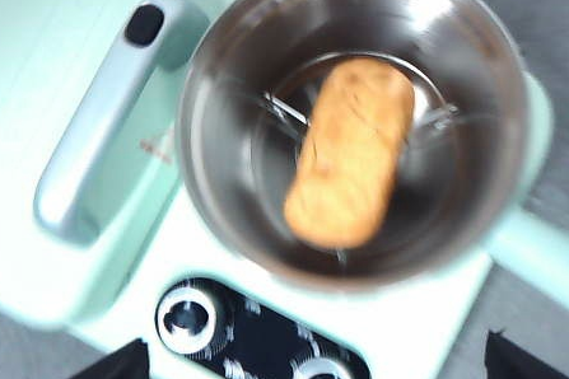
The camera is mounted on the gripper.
Figure out the length of the orange-brown potato. Measure in cm. Number only.
9

Before I pick it up, is the orange-brown potato wider than 10 centimeters? (yes/no)
No

What distance is the orange-brown potato from the camera at? Measure in cm. Number only.
25

